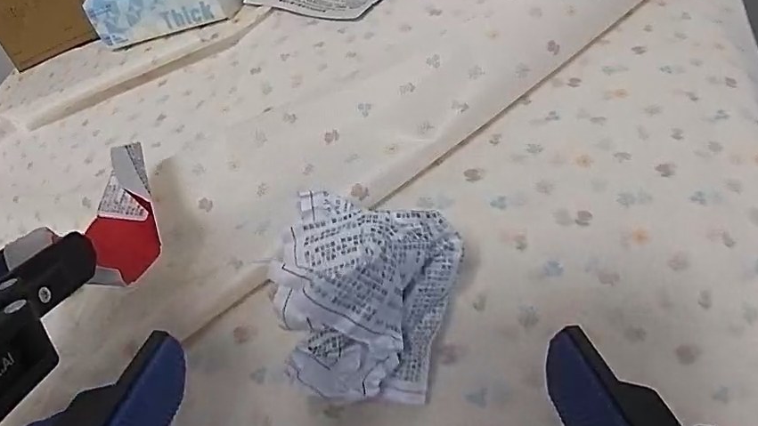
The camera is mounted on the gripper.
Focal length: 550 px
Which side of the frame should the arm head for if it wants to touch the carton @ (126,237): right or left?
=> Left
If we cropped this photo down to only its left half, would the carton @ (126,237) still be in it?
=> Yes
